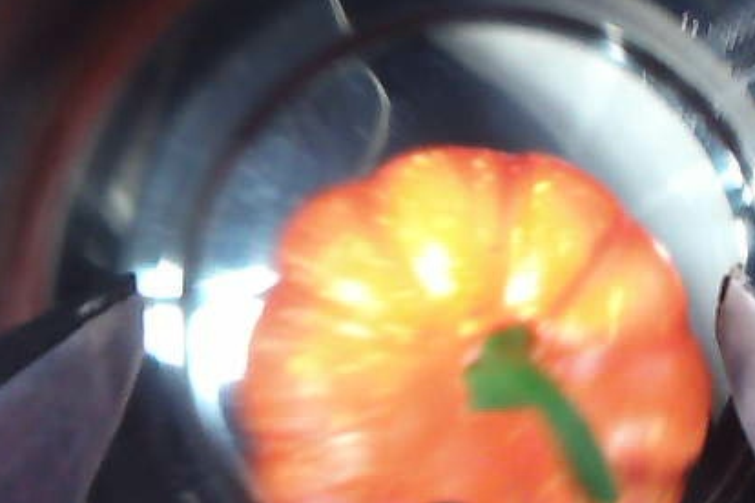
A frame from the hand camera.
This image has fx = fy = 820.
Q: Current distance from fingertips to the orange pumpkin at x=473, y=359?
A. 2.2 cm
B. 1.1 cm
C. 4.7 cm
A: A
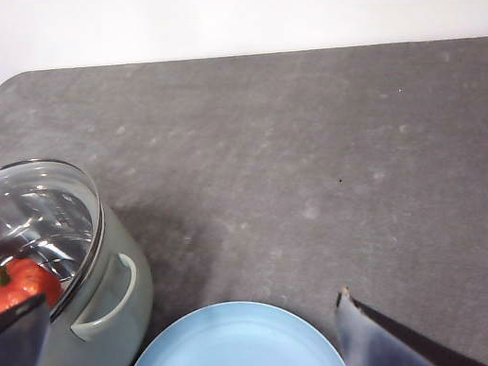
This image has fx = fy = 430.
Q: Current distance from fingertips to the orange pumpkin at x=14, y=286?
A. 13.0 cm
B. 8.5 cm
C. 30.2 cm
D. 19.8 cm
A: C
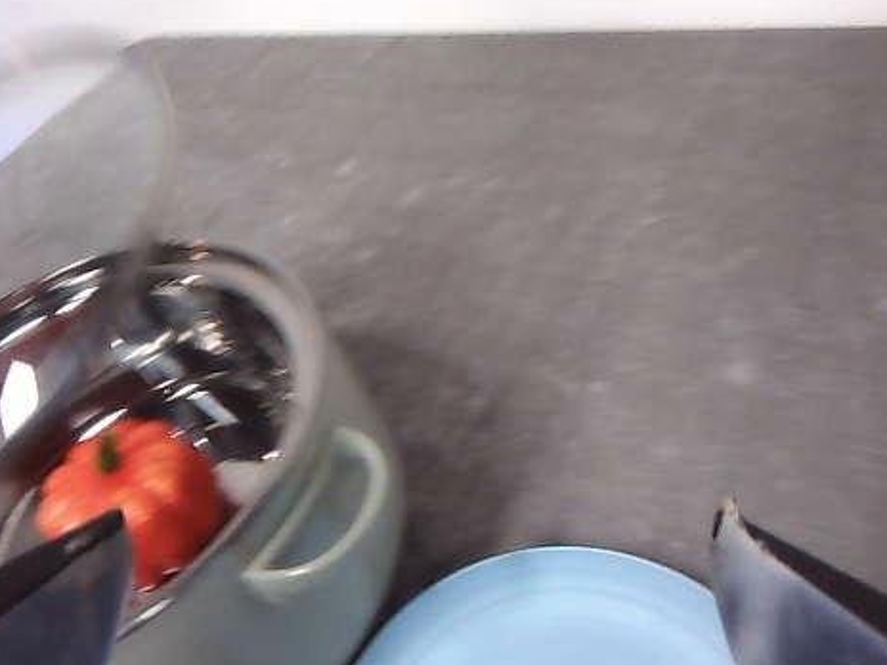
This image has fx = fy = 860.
Q: Current distance from fingertips to the orange-red pumpkin at x=134, y=492?
A. 110.8 cm
B. 222.1 cm
C. 27.6 cm
D. 55.3 cm
A: C
